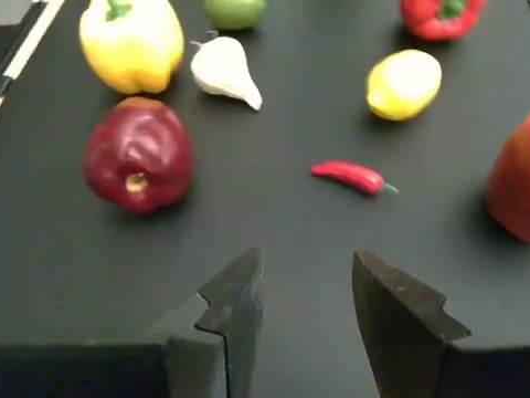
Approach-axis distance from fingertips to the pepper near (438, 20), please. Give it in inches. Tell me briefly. 11 in or so.
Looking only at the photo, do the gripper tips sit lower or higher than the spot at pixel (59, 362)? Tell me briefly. In the photo, the gripper tips appear higher than the spot at pixel (59, 362).
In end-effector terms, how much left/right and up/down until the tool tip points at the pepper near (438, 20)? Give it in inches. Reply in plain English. 5 in right and 4 in up to line up with the pepper near (438, 20).
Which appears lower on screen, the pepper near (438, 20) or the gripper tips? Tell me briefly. The gripper tips are lower in the photo.
